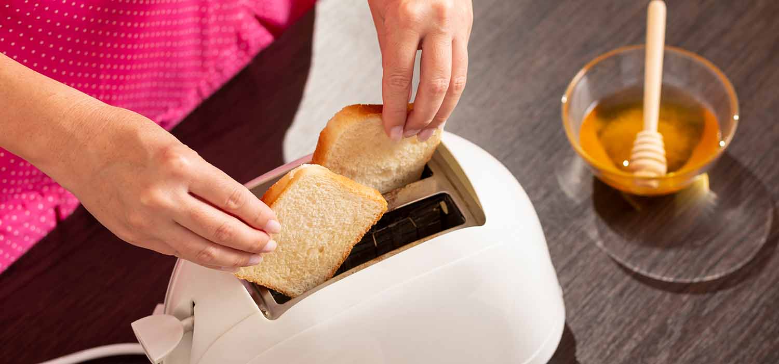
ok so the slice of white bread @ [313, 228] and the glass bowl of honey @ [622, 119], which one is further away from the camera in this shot The glass bowl of honey.
